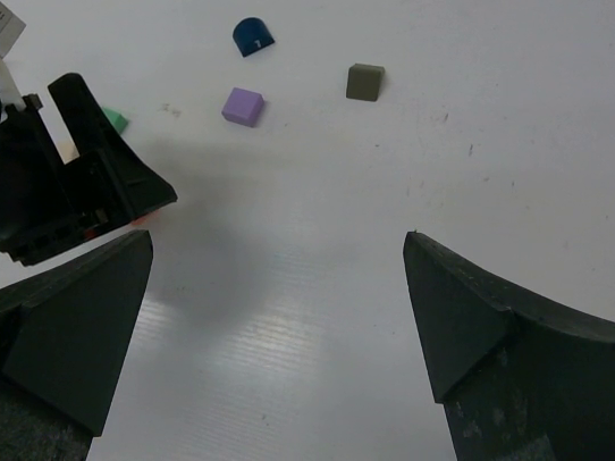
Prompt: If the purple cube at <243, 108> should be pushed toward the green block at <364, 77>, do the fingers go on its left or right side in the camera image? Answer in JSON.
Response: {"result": "left"}

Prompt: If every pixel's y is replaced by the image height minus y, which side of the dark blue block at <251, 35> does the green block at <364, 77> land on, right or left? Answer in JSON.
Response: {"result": "right"}

